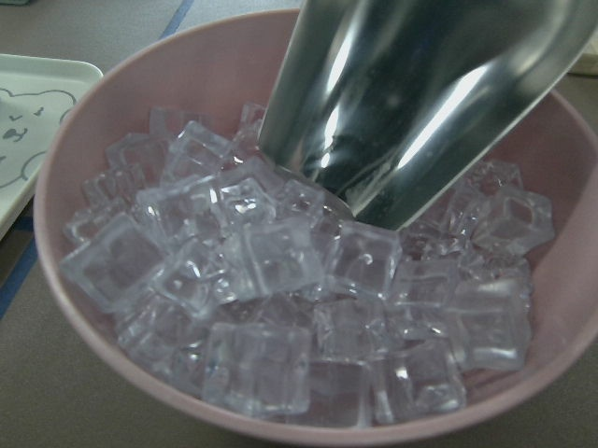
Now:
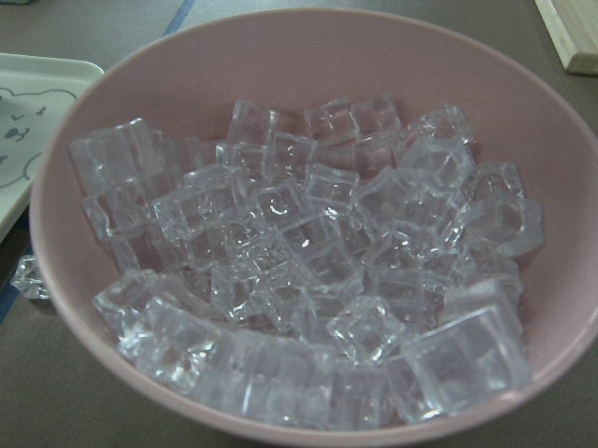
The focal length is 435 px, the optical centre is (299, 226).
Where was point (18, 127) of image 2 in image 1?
[16, 127]
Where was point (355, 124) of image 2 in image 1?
hidden
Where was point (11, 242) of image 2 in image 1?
[10, 241]
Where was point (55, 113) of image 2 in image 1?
[54, 113]
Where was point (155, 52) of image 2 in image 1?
[153, 53]
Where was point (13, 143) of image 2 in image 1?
[11, 143]
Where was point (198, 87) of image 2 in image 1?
[196, 87]
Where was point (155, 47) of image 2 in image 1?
[153, 47]
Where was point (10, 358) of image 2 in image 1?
[8, 358]
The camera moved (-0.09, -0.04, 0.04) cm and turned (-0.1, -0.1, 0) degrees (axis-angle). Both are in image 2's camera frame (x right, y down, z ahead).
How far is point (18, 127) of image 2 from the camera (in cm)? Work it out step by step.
Match in image 1: (16, 127)
Lens distortion: small
Without the rotation = (16, 127) rotated by (0.1, 0.1, 0) degrees = (17, 126)
Shift in x = 17 - 18 = -1 px, too small to triangulate
Estimated depth ≈ 30.6 cm
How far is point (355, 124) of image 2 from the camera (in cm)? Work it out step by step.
Match in image 1: hidden, so can't triangulate
Estimated depth ≈ 23.2 cm
